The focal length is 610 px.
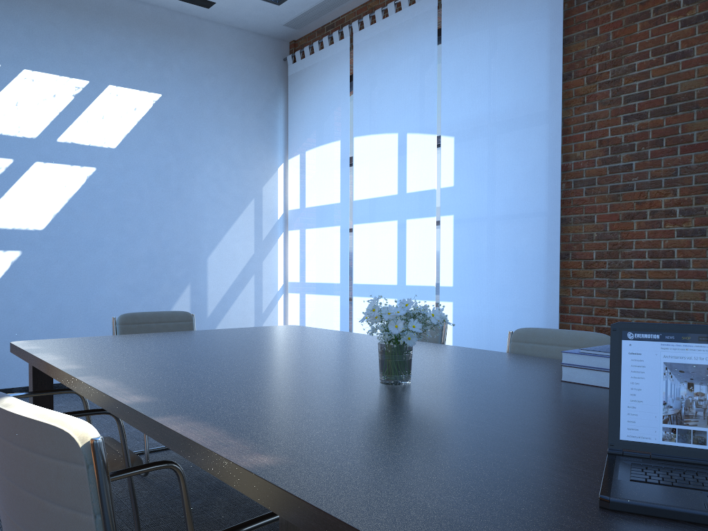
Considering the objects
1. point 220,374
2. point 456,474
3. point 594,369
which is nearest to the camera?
point 456,474

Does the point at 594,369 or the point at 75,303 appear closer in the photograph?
the point at 594,369

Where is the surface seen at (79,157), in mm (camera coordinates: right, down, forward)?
(-2712, -1305, 6060)

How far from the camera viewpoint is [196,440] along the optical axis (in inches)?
54.4

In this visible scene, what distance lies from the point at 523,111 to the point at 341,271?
2652 mm

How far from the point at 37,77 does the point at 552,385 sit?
18.8ft

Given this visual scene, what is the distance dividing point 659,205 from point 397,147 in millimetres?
2584

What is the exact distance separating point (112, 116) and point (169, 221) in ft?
3.91

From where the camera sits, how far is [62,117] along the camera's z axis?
5.95 meters

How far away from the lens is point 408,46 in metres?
5.73

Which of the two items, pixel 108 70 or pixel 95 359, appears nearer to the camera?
pixel 95 359

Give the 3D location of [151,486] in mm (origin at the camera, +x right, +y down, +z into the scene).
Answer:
(-1120, 1088, 3394)

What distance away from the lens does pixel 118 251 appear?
20.7 ft

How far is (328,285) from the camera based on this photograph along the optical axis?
6806mm

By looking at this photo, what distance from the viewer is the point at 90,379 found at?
7.09ft

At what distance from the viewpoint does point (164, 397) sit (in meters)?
1.86

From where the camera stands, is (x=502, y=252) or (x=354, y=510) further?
(x=502, y=252)

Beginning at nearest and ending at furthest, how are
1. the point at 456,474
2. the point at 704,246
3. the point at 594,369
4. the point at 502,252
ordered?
1. the point at 456,474
2. the point at 594,369
3. the point at 704,246
4. the point at 502,252

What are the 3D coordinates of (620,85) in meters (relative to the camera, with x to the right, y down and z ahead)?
(1.82, -1.40, 4.19)

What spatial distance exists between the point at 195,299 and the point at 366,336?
3704 mm

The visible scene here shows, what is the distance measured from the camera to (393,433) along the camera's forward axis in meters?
1.45

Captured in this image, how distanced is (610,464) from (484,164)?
4.16 metres

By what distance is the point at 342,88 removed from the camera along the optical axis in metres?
6.54
